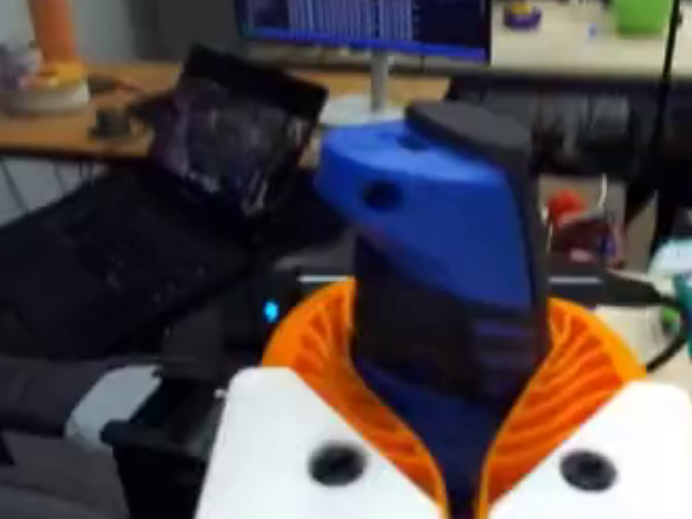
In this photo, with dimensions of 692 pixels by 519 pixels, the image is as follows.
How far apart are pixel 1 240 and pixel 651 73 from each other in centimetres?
172.3

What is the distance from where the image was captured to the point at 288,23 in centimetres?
169.3

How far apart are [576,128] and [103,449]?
10.183 ft

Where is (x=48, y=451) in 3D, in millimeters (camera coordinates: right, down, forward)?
(-142, 93, 391)

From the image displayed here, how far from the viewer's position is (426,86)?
1958mm

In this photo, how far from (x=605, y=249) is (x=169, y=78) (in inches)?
55.30

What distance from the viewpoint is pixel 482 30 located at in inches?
56.41

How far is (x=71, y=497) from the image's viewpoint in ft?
1.332

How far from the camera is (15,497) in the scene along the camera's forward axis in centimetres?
42.1

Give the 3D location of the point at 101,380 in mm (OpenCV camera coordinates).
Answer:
(-122, 61, 404)

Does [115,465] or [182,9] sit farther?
[182,9]

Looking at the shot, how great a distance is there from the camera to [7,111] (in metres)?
1.934

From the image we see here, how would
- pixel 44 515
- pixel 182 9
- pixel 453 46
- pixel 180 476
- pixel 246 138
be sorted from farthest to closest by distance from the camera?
pixel 182 9 > pixel 453 46 > pixel 246 138 > pixel 44 515 > pixel 180 476

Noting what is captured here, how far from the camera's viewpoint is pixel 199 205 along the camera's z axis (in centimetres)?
103.7

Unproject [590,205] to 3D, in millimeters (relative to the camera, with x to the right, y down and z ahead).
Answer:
(402, -89, 1215)

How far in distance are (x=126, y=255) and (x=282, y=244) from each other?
0.634ft

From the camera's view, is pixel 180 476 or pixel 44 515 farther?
pixel 44 515

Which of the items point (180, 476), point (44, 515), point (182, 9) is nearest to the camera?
point (180, 476)

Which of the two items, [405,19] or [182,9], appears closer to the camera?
[405,19]

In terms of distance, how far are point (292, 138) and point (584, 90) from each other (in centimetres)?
143.6

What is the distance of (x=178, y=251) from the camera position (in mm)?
981

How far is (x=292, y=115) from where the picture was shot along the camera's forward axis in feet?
3.139

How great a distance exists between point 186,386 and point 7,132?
5.231ft
